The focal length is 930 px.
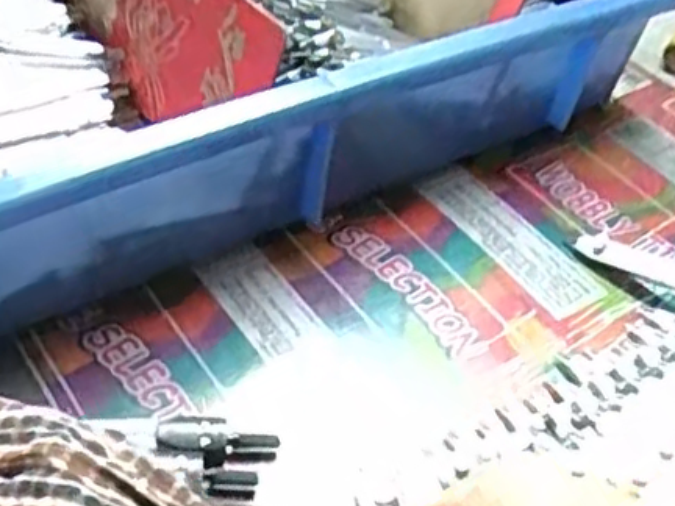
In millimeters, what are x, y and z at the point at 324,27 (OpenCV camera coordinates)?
(-5, -90, 371)

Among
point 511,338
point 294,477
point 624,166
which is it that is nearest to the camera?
point 294,477

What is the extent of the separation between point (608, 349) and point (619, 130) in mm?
154

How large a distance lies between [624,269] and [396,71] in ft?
0.432

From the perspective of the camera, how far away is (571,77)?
43.5cm

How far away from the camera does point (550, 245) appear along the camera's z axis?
406mm

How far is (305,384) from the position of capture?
34.1 centimetres

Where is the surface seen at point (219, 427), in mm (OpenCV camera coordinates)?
(-40, 59, 312)

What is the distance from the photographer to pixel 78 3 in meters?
0.467

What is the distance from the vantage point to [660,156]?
464 millimetres

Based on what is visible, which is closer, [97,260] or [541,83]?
[97,260]

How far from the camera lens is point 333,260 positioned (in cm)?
38.9

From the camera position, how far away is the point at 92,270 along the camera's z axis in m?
0.338

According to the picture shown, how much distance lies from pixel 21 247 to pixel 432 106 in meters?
0.179

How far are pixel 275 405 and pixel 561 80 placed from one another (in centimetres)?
21.0

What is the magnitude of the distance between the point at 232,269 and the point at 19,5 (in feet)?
0.584

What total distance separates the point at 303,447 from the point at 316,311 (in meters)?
0.065

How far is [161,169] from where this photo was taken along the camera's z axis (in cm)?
30.8

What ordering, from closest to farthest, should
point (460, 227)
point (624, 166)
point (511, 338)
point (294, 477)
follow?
point (294, 477), point (511, 338), point (460, 227), point (624, 166)

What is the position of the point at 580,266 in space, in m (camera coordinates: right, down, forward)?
(0.103, 0.006, 0.401)

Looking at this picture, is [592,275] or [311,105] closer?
[311,105]

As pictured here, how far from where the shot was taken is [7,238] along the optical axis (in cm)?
28.8

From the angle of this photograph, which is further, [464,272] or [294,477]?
[464,272]
